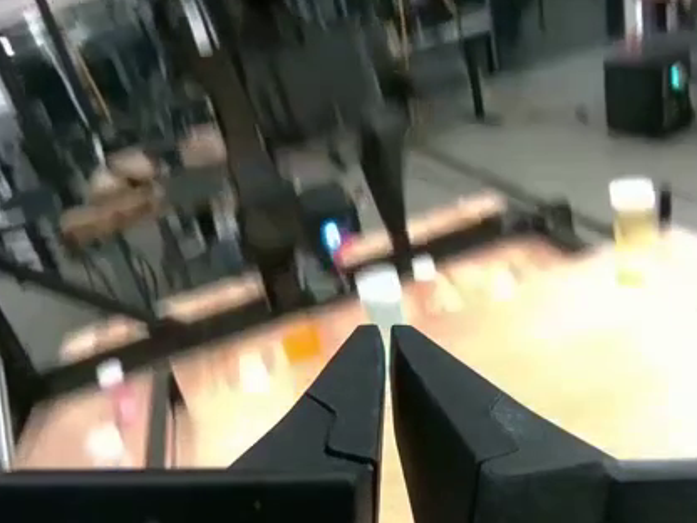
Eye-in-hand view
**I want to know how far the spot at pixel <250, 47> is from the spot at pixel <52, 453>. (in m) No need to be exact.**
Close to 0.54 metres.

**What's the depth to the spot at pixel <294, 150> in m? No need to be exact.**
It's 0.32 metres away.

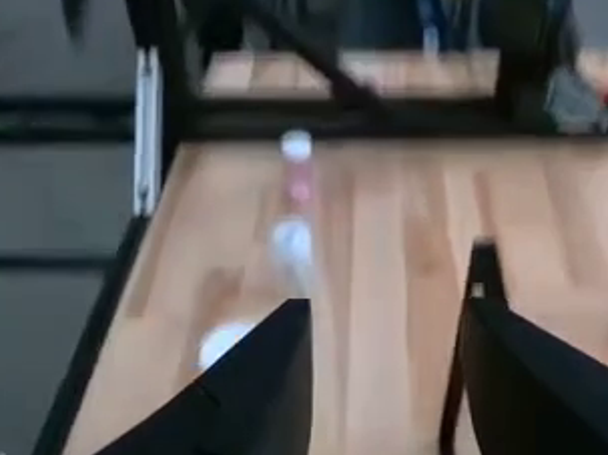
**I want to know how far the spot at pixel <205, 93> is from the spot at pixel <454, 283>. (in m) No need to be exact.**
Close to 0.38 metres.

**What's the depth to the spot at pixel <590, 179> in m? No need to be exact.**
It's 0.62 metres away.

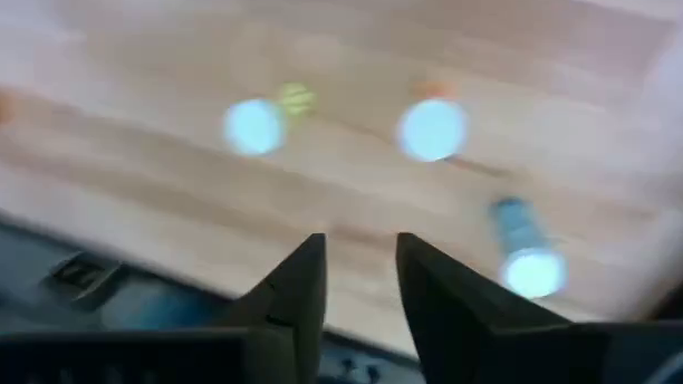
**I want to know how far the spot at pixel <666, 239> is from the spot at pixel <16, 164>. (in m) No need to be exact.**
Close to 0.51 metres.

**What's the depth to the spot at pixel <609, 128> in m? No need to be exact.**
It's 0.20 metres away.

